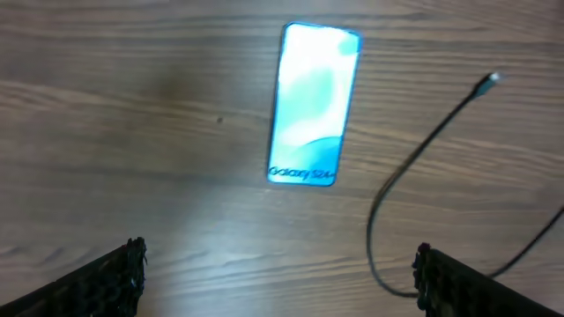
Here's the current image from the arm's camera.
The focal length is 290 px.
The phone — how wide is it in reality? I need it in inches.
2.9 inches
Can u tell how long the phone is
I need it in inches.
6.1 inches
